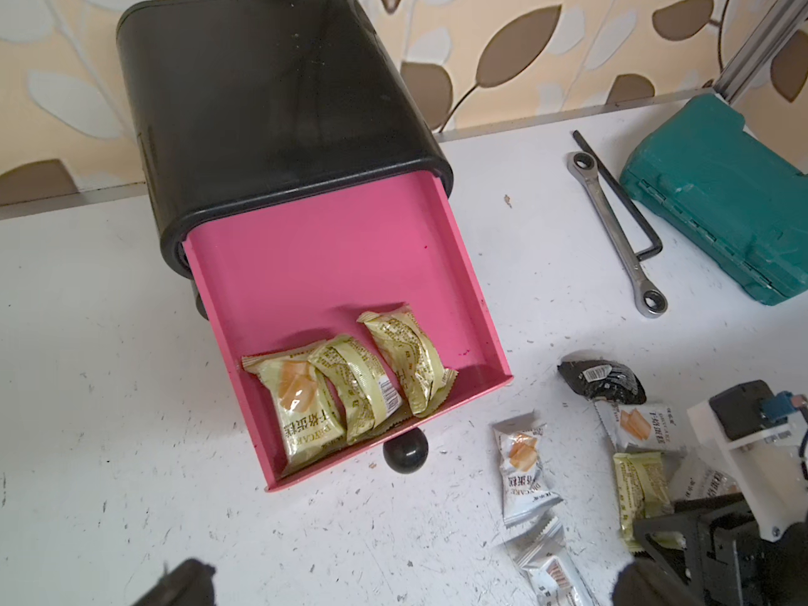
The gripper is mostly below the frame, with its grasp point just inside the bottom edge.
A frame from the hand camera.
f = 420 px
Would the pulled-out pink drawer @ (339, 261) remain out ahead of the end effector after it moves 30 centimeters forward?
nope
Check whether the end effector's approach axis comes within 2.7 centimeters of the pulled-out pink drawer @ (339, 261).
nope
